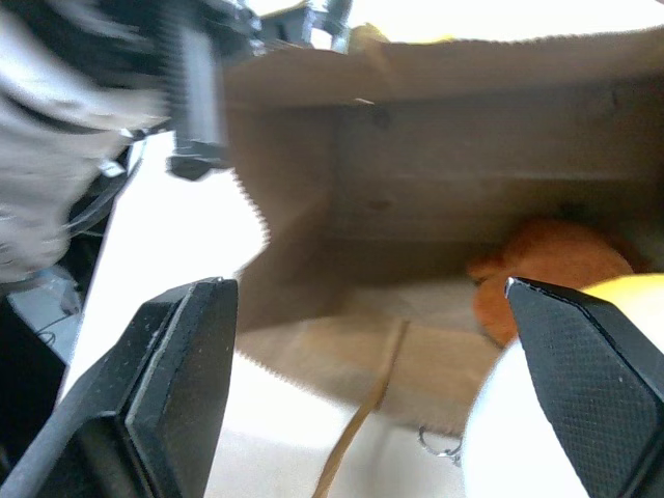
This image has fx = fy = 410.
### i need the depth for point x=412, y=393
Roughly 16.0 cm

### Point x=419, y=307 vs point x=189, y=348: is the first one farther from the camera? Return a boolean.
True

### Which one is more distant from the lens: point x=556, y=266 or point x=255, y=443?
Point x=255, y=443

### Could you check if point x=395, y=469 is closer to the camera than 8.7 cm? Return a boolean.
False

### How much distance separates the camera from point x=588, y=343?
Roughly 7.1 cm

